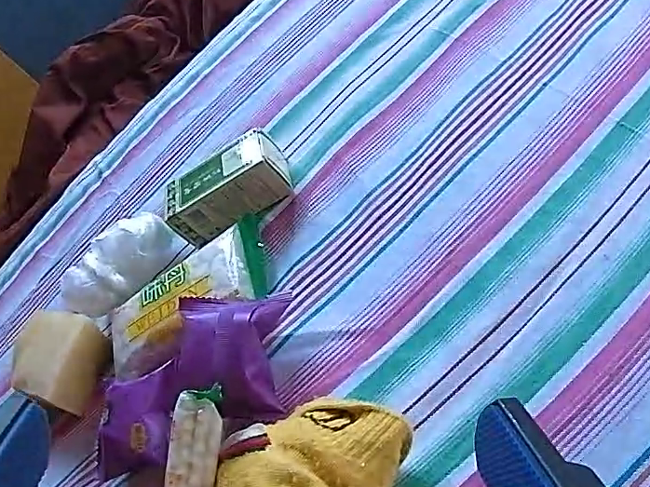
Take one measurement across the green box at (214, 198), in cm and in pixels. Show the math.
True span ~ 7.6 cm
Opposite edges: (170, 226), (283, 156)
Apparent span = sqrt((283 - 170)**2 + (226 - 156)**2) = 133 px
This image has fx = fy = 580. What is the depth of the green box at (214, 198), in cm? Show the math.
Depth = focal length * true span / apparent span = 580 * 7.6 / 133 = 33.1 cm
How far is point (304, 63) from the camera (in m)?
0.379
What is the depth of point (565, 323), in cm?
19.0
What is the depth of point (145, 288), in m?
0.319
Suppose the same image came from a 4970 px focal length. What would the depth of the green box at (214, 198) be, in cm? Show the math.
Depth = focal length * true span / apparent span = 4970 * 7.6 / 133 = 284.0 cm
